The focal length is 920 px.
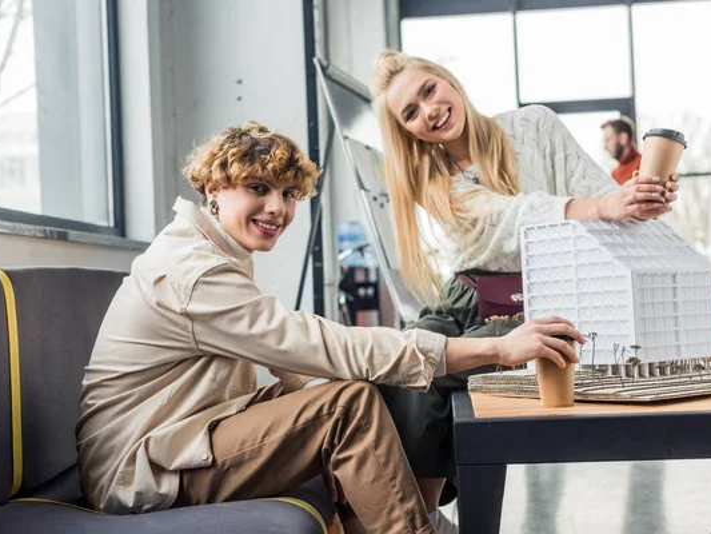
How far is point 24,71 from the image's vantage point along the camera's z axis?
2.54 m

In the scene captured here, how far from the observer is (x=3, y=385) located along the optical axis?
1.45m

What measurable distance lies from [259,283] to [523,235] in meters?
2.08

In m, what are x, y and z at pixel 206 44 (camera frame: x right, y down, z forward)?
(-0.57, -0.85, 3.52)

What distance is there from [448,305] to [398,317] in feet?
3.56

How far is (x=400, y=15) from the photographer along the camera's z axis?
7569 mm

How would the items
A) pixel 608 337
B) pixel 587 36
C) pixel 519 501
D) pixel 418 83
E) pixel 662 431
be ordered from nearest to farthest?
1. pixel 662 431
2. pixel 608 337
3. pixel 418 83
4. pixel 519 501
5. pixel 587 36

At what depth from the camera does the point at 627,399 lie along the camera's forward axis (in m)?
1.21

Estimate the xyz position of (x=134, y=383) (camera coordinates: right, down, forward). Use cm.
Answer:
(-36, 19, 151)

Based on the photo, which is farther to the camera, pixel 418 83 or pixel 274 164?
pixel 418 83

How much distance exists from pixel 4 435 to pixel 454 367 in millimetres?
709

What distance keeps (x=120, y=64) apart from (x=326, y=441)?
2.25 meters

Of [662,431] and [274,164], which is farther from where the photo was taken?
[274,164]

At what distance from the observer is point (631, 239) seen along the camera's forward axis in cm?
144

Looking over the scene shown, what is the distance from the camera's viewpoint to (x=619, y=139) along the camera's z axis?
5.70 meters

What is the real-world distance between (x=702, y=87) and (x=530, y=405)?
22.3 ft

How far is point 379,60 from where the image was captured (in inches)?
88.4

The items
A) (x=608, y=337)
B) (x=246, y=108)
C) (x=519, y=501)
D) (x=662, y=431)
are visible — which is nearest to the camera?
(x=662, y=431)

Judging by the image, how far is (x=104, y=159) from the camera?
317 centimetres

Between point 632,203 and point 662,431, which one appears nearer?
point 662,431

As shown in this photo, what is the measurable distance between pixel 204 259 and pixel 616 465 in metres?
2.33

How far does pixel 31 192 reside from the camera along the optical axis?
2538mm

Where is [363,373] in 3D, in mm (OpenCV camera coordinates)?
(12, 162, 1407)
